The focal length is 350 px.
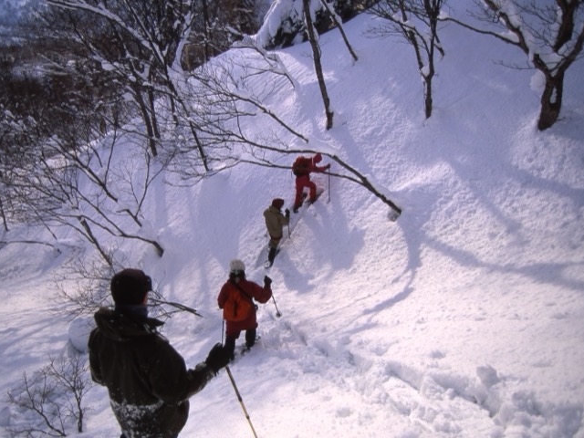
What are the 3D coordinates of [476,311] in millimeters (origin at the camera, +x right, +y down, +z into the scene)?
(2408, 1213, 4766)

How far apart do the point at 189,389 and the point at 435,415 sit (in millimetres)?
2311

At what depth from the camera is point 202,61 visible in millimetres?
20128

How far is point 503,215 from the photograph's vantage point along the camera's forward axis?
634 centimetres

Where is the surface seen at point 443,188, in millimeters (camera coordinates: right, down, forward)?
(3080, -626, 7375)

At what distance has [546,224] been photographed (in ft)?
19.1

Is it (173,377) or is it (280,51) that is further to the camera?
(280,51)

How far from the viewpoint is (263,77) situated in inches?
575

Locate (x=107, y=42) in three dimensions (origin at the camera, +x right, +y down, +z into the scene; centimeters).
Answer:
(-803, -766, 1470)

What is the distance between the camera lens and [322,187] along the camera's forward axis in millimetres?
9567

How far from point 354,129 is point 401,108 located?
4.39 ft

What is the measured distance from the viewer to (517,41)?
19.7ft

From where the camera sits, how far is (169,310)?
9046mm

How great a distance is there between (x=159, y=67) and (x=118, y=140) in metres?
9.03

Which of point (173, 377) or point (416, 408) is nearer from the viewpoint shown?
point (173, 377)

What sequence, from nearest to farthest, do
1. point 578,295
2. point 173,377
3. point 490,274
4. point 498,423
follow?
point 173,377 → point 498,423 → point 578,295 → point 490,274

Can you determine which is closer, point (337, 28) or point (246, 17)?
point (337, 28)

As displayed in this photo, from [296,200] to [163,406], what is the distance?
286 inches

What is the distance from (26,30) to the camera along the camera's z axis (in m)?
17.5

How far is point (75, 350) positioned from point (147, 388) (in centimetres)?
806

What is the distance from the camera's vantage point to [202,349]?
21.9 ft

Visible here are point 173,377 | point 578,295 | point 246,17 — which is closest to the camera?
point 173,377

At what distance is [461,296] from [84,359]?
834 cm
